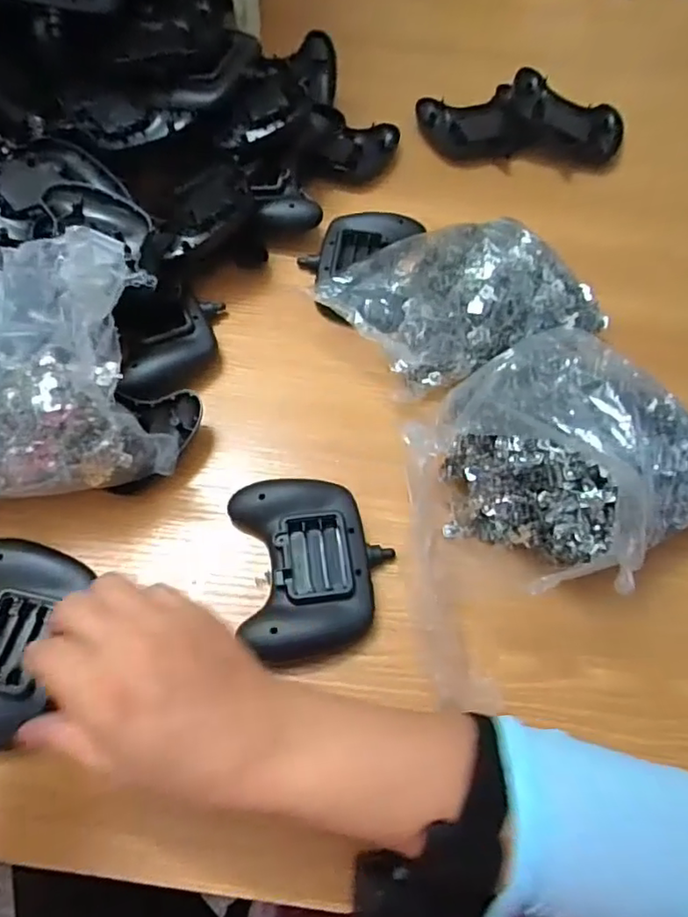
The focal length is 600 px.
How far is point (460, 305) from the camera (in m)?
0.444
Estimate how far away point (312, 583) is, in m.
0.381
